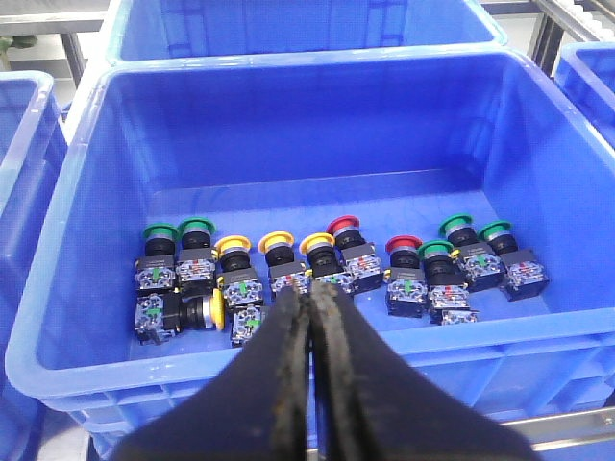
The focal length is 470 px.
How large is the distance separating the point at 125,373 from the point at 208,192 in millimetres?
330

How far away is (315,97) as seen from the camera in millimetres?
497

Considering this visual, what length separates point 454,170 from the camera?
0.599m

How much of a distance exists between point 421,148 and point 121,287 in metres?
0.366

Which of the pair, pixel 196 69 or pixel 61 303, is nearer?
pixel 61 303

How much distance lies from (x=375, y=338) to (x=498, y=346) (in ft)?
0.746

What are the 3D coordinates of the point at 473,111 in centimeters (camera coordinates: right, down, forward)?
(18.8, -11.3, 54.3)

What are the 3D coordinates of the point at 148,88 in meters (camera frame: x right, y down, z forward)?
(-0.156, -0.119, 0.464)

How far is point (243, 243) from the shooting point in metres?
0.475

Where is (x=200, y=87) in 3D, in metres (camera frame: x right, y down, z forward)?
(-0.107, -0.122, 0.471)

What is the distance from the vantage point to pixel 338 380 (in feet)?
0.250

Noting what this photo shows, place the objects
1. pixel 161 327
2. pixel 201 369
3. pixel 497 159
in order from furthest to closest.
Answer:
pixel 497 159 > pixel 161 327 > pixel 201 369

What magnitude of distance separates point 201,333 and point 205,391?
384 mm

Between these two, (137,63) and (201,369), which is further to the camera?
(137,63)

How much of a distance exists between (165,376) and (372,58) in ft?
1.181

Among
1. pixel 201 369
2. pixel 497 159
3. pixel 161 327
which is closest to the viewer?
pixel 201 369

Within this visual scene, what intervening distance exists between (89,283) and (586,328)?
0.325m

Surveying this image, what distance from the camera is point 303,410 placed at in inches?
3.42

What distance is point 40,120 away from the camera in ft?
1.323

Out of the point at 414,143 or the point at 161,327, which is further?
the point at 414,143

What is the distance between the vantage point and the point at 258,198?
558 mm

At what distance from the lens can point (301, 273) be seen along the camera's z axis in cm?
45.4

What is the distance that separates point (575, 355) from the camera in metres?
0.305
